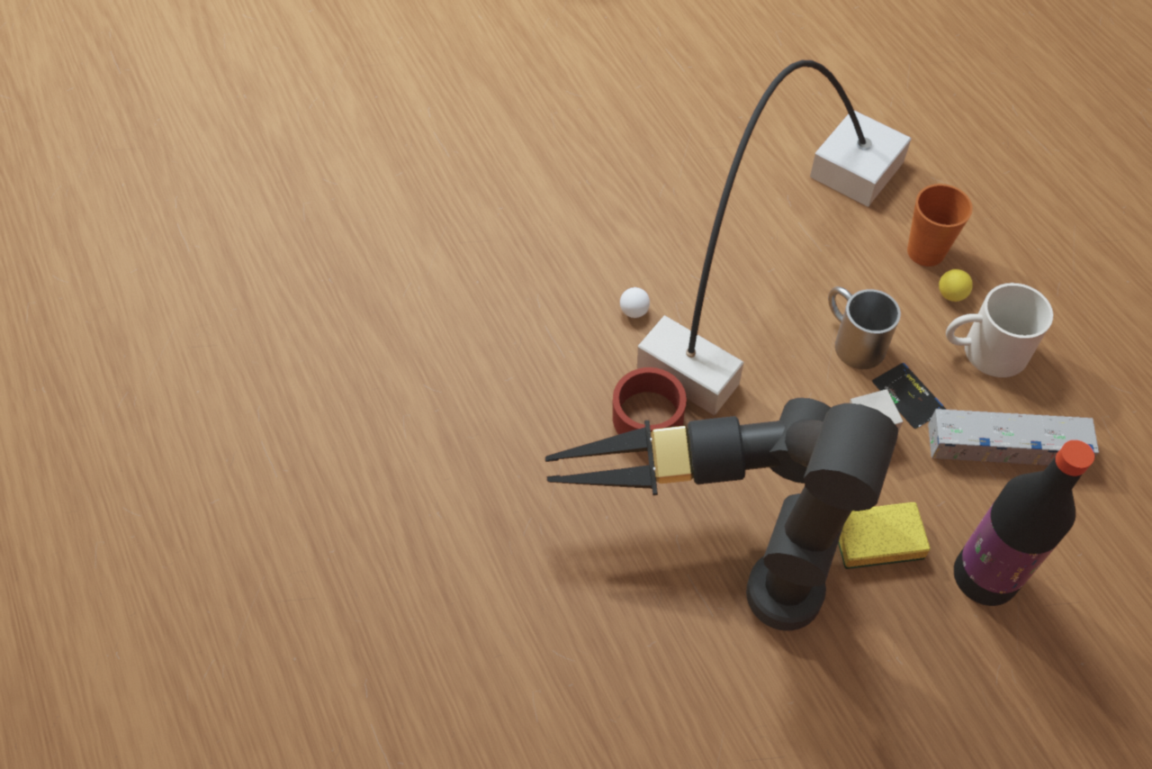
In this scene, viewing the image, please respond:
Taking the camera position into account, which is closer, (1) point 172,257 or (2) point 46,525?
(2) point 46,525

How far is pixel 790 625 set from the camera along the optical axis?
128.8cm

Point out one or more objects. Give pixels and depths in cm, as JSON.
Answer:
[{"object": "box", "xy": [1005, 436], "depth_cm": 139.0}, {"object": "bottle", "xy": [1021, 529], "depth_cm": 116.3}]

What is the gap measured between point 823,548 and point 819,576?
3.4 centimetres

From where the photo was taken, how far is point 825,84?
1.76 meters

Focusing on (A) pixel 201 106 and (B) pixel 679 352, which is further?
(A) pixel 201 106

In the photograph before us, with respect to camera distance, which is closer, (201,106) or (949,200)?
(949,200)

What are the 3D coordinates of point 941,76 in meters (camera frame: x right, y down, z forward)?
(0.566, -0.476, 1.768)

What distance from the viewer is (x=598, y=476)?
50.85 inches

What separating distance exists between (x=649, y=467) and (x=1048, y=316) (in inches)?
21.87

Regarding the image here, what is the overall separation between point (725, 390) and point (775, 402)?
7.7cm

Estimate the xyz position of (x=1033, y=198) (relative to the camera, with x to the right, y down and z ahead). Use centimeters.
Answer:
(65.6, -26.6, 163.7)

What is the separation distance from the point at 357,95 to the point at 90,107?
1.354 feet

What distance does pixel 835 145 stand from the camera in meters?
1.63

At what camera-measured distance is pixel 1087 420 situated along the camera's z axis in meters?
1.40

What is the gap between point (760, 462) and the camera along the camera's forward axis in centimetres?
127.2

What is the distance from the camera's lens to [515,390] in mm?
1483

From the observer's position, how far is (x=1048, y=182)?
165.2 cm
